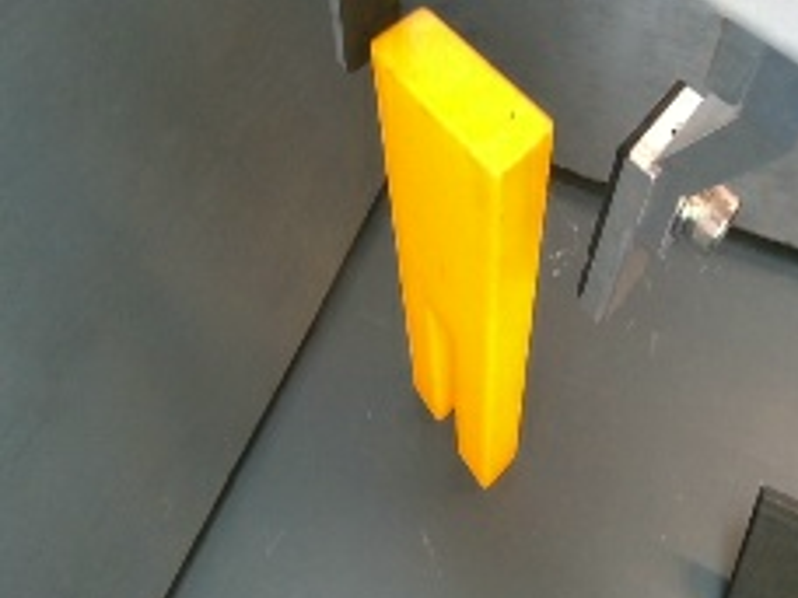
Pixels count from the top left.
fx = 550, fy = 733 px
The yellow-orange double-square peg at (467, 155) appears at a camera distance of 13.1 centimeters.
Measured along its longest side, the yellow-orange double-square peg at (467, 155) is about 14.8 centimeters.
